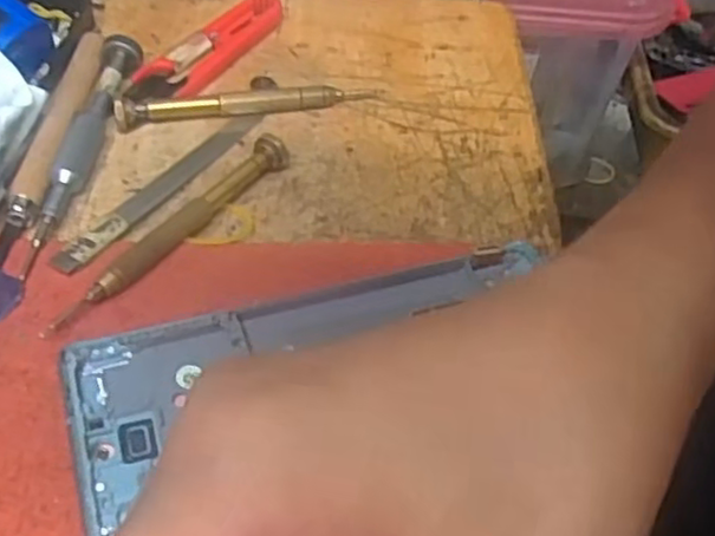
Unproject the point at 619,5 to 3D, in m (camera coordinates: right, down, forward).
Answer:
(0.147, -0.148, 0.456)

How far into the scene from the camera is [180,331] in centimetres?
24.0

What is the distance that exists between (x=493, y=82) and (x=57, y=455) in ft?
0.785

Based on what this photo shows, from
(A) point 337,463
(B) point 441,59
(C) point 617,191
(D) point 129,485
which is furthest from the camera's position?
(C) point 617,191

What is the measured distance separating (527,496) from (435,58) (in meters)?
0.264

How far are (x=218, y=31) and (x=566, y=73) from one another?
23.4cm

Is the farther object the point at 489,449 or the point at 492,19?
the point at 492,19

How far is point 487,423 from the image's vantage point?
13.7cm

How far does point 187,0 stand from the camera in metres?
0.373

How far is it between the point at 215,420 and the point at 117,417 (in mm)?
100

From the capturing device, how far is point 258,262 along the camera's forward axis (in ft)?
0.883

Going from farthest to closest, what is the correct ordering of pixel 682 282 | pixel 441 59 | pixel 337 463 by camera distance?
pixel 441 59, pixel 682 282, pixel 337 463

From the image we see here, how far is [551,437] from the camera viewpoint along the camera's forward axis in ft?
0.452

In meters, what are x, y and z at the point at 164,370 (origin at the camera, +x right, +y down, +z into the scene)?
(-0.057, 0.030, 0.234)

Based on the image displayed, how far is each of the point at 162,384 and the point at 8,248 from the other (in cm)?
7.8

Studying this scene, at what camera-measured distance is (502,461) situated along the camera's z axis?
13.5 centimetres

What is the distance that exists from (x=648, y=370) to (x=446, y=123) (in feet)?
0.667

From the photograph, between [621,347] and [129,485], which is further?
[129,485]

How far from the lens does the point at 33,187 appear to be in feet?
0.904

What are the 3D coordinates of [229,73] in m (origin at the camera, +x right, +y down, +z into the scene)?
(-0.055, -0.084, 0.341)

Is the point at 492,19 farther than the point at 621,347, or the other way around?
the point at 492,19

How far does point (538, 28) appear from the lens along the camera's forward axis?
0.449 m

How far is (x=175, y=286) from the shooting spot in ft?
0.847
